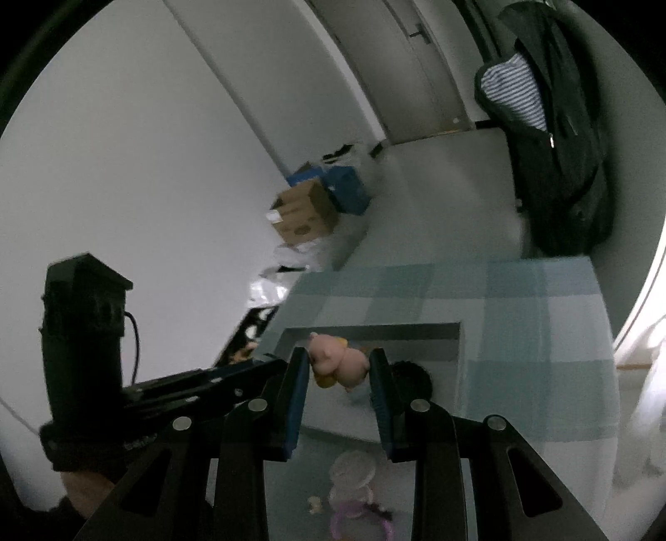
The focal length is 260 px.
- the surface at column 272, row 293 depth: 1123 mm
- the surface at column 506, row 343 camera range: 199 mm
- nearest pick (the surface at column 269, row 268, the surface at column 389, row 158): the surface at column 269, row 268
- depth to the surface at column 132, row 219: 705 mm
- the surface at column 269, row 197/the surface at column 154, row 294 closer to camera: the surface at column 154, row 294
